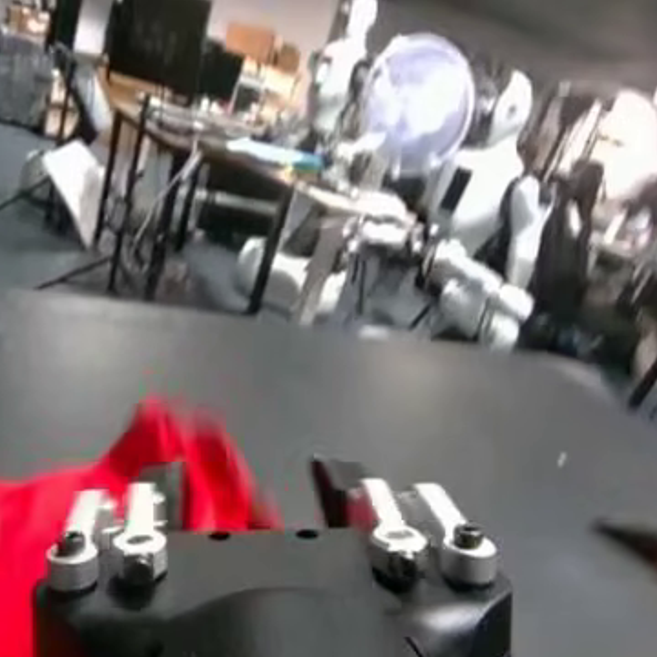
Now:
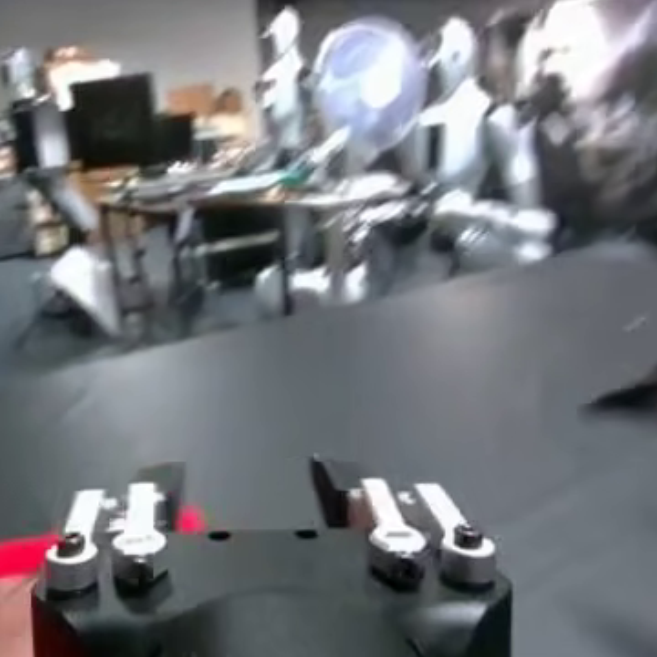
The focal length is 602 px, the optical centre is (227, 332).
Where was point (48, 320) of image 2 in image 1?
[27, 203]
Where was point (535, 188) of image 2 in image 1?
[533, 270]
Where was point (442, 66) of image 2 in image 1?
[496, 113]
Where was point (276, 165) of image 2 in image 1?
[303, 142]
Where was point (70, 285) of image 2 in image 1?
[59, 179]
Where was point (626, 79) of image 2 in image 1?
[655, 195]
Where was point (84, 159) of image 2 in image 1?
[111, 59]
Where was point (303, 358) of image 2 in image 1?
[231, 369]
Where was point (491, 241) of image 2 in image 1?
[471, 301]
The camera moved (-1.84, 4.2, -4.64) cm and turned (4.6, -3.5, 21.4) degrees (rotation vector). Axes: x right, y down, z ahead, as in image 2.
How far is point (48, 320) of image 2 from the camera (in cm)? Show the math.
In image 1: (27, 203)
Lens distortion: small
Corrected for the turn = (27, 203) rotated by (-4.6, 3.5, -21.4) degrees = (45, 326)
Shift in y = 326 - 320 = 6 px, too small to triangulate
Depth by eye ≈ 374.5 cm
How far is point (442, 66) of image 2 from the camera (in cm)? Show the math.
In image 1: (496, 113)
Lens distortion: small
Corrected for the turn = (496, 113) rotated by (-4.6, 3.5, -21.4) degrees = (441, 72)
Shift in y = 72 - 66 = 6 px, too small to triangulate
Depth by eye ≈ 193.0 cm
